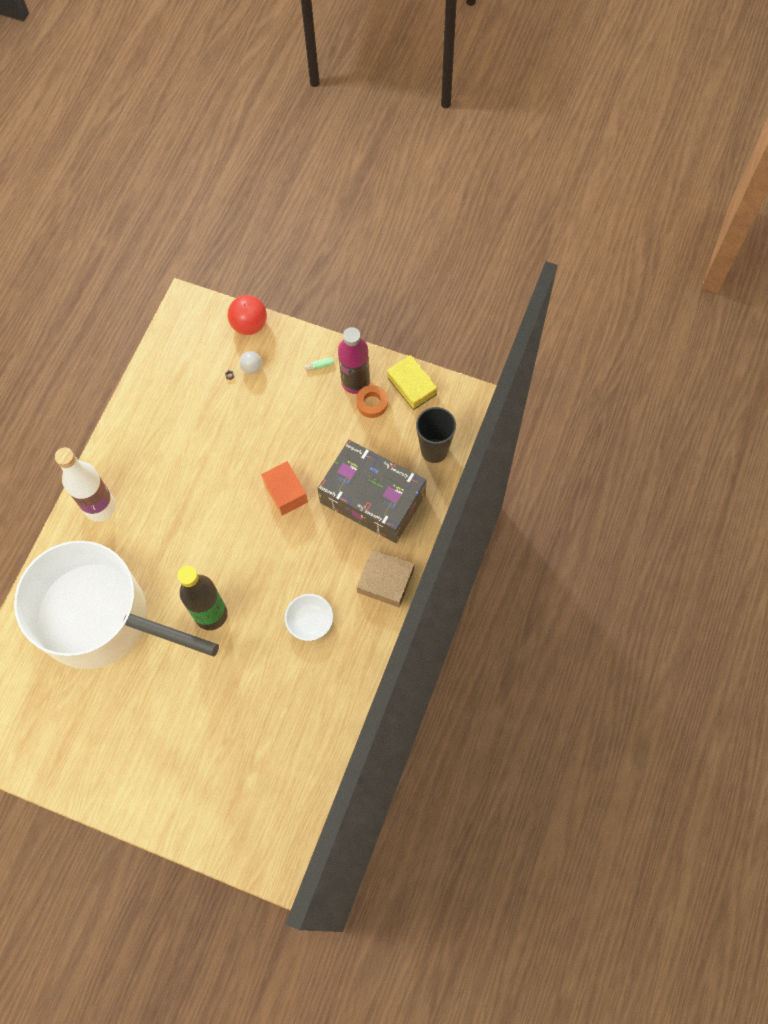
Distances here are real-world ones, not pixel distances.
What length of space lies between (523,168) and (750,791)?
1.72 m

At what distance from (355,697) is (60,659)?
1.656ft

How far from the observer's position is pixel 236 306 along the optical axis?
83.41 inches

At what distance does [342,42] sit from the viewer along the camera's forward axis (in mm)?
3223

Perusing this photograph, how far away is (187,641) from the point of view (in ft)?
5.97

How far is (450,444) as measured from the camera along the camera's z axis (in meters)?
2.02

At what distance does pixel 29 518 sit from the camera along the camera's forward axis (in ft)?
8.91

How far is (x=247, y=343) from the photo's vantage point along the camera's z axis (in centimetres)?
216.8

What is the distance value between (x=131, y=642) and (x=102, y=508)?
25.0 cm

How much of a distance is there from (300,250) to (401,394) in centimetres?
101.4

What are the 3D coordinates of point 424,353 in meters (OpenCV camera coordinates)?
(0.104, -0.407, 2.858)

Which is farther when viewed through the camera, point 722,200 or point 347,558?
point 722,200

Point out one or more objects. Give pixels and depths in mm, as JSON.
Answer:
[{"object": "pot", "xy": [88, 607], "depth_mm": 1979}]

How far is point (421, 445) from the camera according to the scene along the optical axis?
201.2cm

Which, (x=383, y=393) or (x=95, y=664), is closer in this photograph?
(x=95, y=664)

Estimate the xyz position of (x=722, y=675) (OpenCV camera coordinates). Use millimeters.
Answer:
(775, 374, 2550)

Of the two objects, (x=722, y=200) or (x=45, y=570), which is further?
(x=722, y=200)

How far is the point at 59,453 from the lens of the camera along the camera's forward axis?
1.84m
